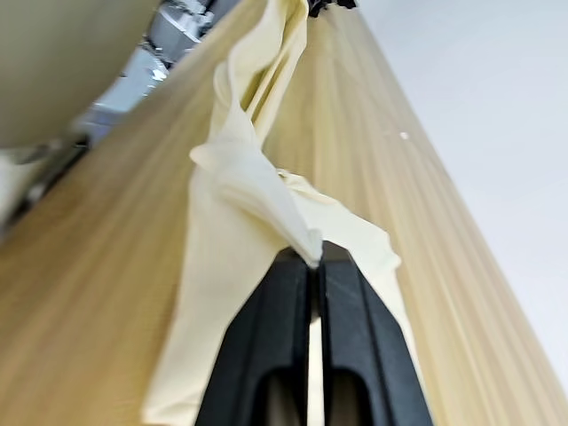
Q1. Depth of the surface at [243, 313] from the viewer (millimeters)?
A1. Approximately 65 millimeters

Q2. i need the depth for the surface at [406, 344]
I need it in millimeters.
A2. Approximately 58 millimeters

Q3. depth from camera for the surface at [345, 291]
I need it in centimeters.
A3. Approximately 6.5 centimeters

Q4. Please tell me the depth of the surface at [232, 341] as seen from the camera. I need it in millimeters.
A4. Approximately 62 millimeters

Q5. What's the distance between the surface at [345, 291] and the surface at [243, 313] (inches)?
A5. Approximately 1.0 inches

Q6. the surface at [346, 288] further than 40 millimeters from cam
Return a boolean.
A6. True

